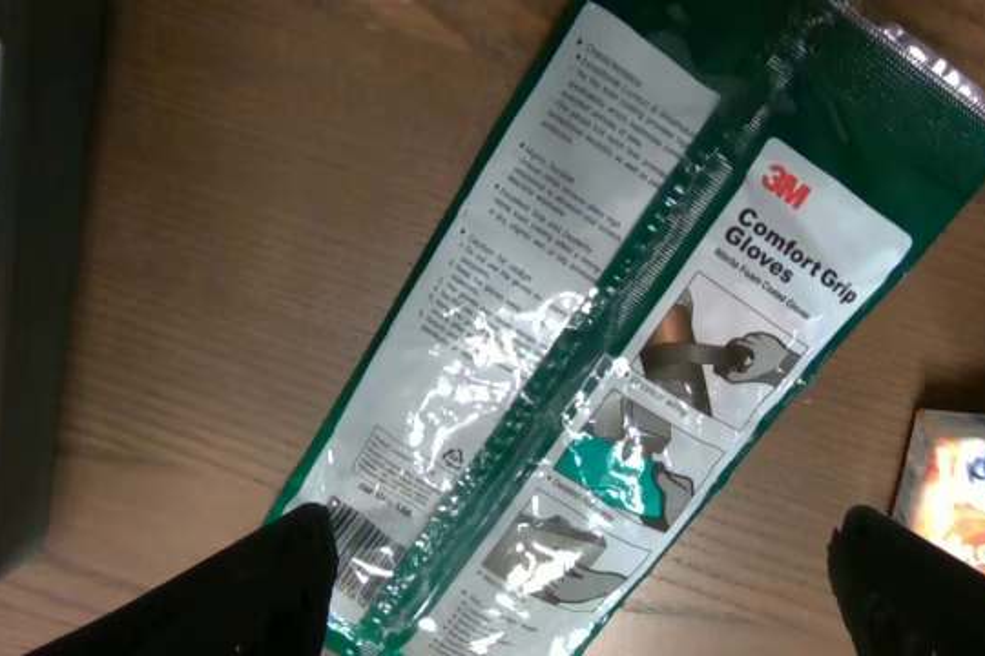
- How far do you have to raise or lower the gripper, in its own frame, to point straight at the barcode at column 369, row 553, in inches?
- The gripper should go 4.0 inches down.
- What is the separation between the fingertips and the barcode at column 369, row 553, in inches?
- My estimate: 6.3 inches.
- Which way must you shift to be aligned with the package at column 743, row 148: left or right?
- The package at column 743, row 148? right.
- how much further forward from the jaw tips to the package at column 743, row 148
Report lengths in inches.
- Around 4.5 inches to go.
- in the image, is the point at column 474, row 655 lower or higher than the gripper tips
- The point at column 474, row 655 is lower in the image.
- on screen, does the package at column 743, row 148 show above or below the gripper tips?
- In the photo, the package at column 743, row 148 is above the gripper tips.
